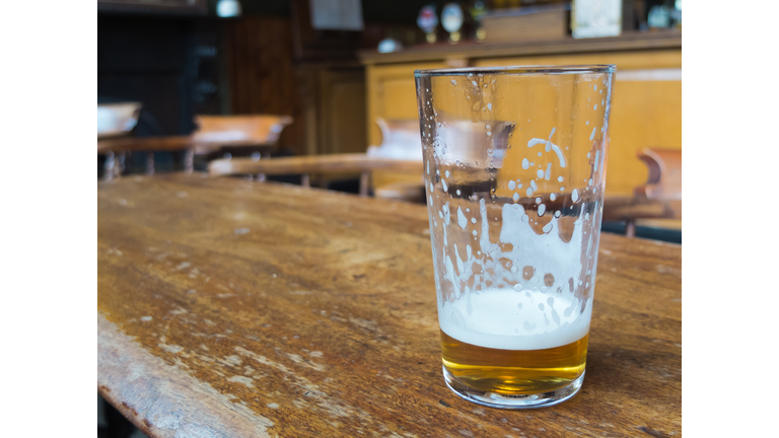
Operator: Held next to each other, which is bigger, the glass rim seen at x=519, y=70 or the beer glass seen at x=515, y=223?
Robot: The beer glass, by longest dimension.
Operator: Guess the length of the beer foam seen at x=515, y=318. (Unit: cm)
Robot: Around 6.7 cm, longest side.
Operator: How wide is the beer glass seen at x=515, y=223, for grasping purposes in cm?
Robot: Somewhere near 7.4 cm.
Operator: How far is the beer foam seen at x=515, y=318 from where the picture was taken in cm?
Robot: Roughly 39.7 cm.
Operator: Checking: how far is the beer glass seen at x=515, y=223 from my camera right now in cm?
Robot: It's 39.5 cm away.
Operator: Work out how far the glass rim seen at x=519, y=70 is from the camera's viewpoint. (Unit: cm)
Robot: Its depth is about 38.3 cm.
